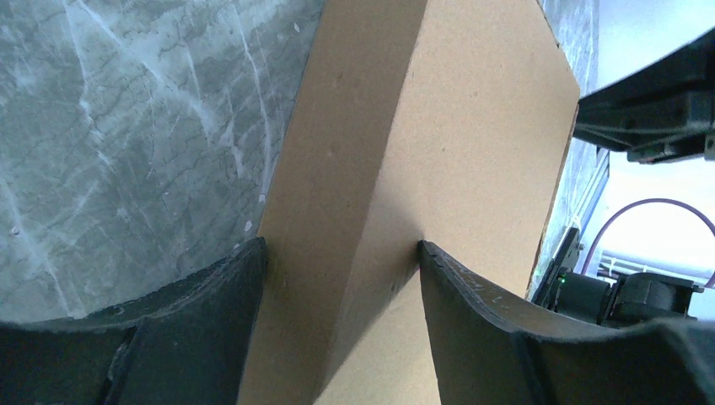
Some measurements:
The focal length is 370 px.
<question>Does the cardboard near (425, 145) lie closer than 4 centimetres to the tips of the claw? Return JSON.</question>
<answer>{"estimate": false}</answer>
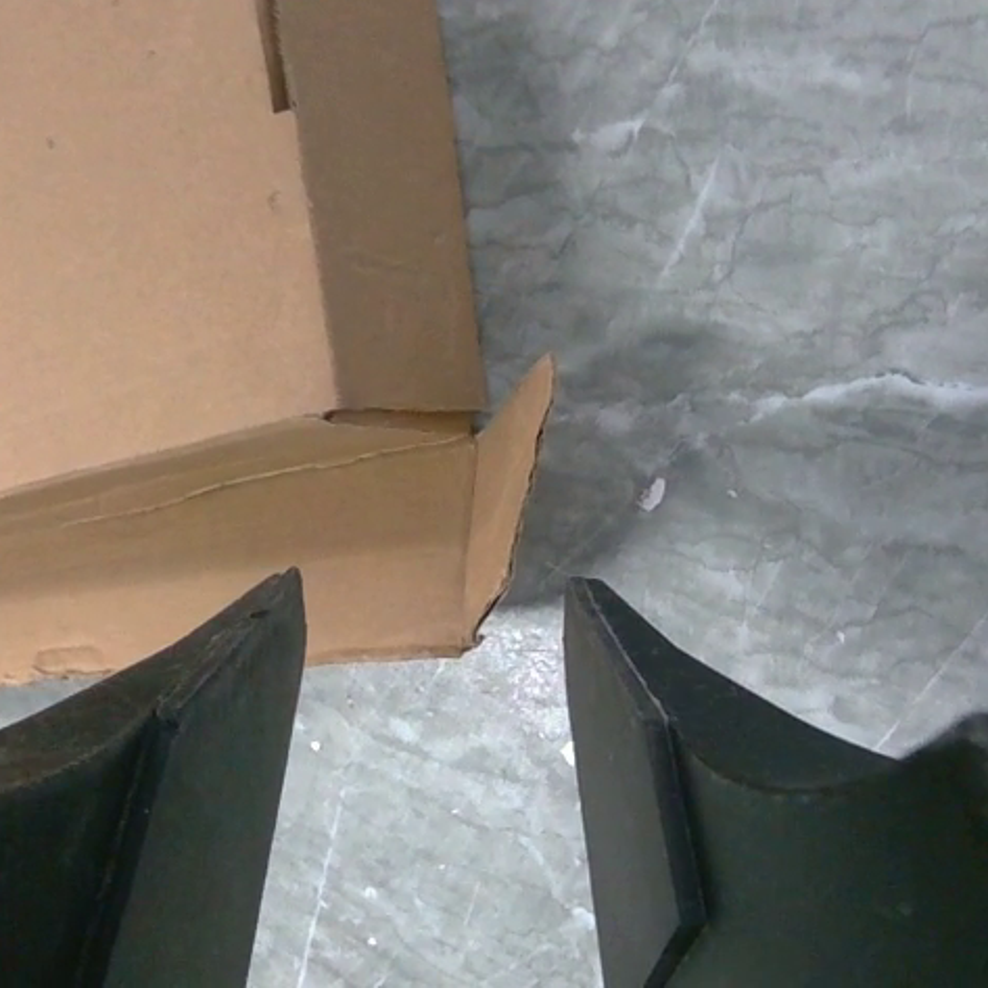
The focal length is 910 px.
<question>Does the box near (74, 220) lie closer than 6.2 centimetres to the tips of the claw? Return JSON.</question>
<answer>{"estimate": false}</answer>
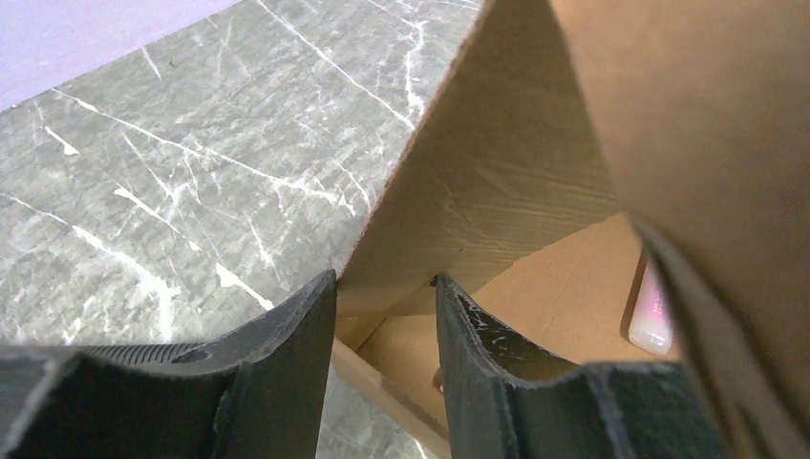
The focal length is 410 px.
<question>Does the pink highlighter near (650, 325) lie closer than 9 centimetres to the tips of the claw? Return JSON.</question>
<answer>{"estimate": false}</answer>
